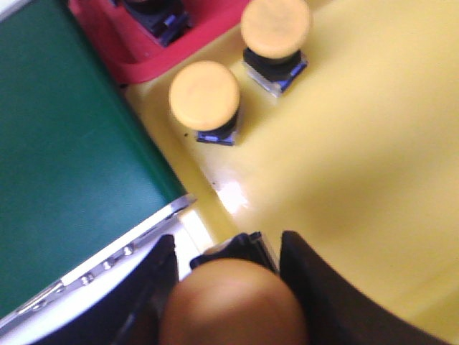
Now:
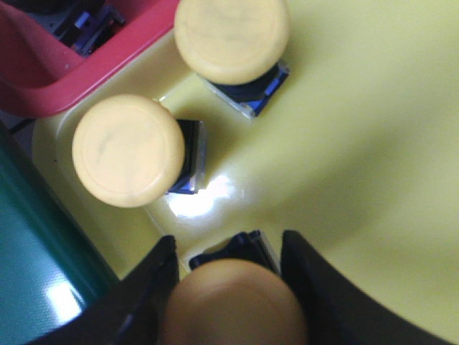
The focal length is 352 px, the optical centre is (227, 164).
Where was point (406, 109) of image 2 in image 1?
[390, 98]
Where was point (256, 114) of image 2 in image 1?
[282, 92]
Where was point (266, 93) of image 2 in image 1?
[291, 74]
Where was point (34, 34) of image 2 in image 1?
[124, 30]
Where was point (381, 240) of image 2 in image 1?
[368, 191]
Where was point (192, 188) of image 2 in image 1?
[232, 141]
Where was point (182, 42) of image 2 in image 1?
[245, 30]
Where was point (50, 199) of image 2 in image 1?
[146, 129]
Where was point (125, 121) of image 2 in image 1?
[206, 75]
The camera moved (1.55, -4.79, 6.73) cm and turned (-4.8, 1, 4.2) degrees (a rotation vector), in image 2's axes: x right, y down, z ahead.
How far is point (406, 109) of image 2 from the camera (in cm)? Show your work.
Same point in image 1: (390, 98)
Lens distortion: small
Without the rotation = (390, 98) rotated by (4.8, -1, -4.2) degrees = (380, 56)
Shift in y = 56 - 109 = -53 px
Pixels from centre = 56 - 164 = -108 px
Depth = (focal length · move down - pixels from centre · move ahead) / shift = (352 · (-4.79) - (-108) · 6.73) / (-53) = (-1686.08 - (-726.84)) / (-53) = -959.24 / (-53) = 18.1 cm
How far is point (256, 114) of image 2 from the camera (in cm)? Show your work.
Same point in image 1: (282, 92)
Lens distortion: small
Without the rotation = (282, 92) rotated by (4.8, -1, -4.2) degrees = (270, 57)
Shift in y = 57 - 114 = -57 px
Pixels from centre = 57 - 164 = -107 px
Depth = (focal length · move down - pixels from centre · move ahead) / shift = (352 · (-4.79) - (-107) · 6.73) / (-57) = (-1686.08 - (-720.11)) / (-57) = -965.97 / (-57) = 16.9 cm
